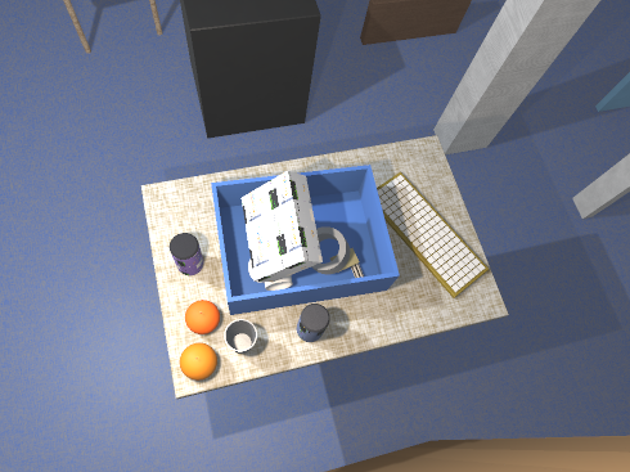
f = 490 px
Judging from the image, how far is the can seen at (313, 322) from the cup seen at (241, 336)? Give it in meters. Number only. Answer: 0.20
Depth comparison between the keyboard seen at (428, 236) and the box seen at (280, 228): which is farther? Answer: keyboard
Distance from the box seen at (280, 228) to the keyboard seen at (428, 236)? Give it in meters. Number only. Answer: 0.44
How far away does the can seen at (313, 322) sit from the point where this was shot? Give it in meters. Number only. Answer: 1.08
